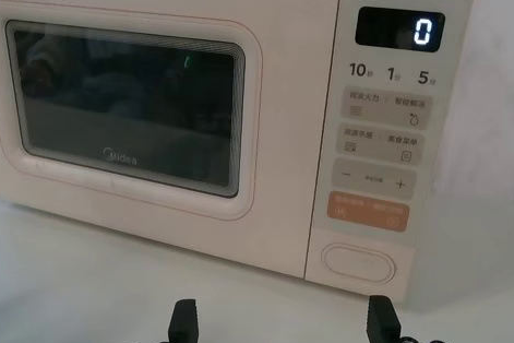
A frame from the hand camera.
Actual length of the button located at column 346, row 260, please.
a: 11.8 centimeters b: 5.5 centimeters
b
